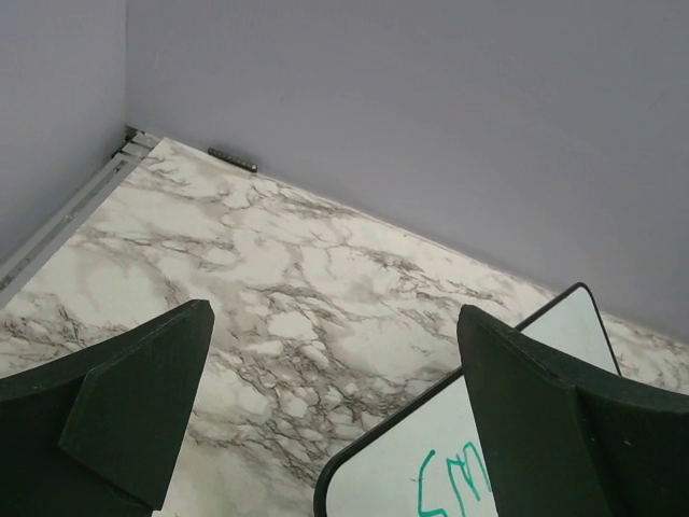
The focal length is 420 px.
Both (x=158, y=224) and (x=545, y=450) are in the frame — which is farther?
(x=158, y=224)

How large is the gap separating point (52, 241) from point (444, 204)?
52.4cm

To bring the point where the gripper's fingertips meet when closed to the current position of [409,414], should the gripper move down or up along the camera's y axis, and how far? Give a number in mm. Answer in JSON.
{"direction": "down", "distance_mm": 79}

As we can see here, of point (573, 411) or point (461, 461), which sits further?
point (461, 461)

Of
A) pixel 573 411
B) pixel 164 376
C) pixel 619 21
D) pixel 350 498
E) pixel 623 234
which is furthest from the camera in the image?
pixel 623 234

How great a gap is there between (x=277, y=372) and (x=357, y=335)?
11.7 centimetres

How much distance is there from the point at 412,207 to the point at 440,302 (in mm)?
161

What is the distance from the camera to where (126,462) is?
94mm

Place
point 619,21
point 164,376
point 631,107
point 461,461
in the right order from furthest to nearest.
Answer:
point 631,107 > point 619,21 > point 461,461 > point 164,376

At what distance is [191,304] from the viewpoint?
137mm

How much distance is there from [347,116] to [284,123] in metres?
0.092

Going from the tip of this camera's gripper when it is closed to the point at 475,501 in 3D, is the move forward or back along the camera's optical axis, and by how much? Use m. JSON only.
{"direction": "forward", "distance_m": 0.141}

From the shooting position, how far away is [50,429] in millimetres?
70

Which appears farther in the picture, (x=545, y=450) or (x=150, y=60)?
(x=150, y=60)

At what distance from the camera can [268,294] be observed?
51.2cm

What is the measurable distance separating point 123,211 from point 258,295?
7.73 inches

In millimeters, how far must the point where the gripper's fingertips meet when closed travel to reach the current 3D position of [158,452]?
66

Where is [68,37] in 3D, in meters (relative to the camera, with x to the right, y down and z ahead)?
(-0.288, -0.234, 0.430)

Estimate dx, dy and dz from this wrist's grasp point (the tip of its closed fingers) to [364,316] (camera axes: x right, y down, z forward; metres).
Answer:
(0.028, 0.049, 0.397)

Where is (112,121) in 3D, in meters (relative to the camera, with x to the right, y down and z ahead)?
(-0.331, -0.201, 0.589)

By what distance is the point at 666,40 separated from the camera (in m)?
0.472

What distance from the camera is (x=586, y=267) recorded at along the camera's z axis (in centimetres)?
71.4

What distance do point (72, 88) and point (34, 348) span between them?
0.291m

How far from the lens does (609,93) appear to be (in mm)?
518

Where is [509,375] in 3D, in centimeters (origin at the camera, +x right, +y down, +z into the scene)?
(3.9, 2.7, 10.0)

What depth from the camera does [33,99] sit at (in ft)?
1.352

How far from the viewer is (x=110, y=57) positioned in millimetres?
523
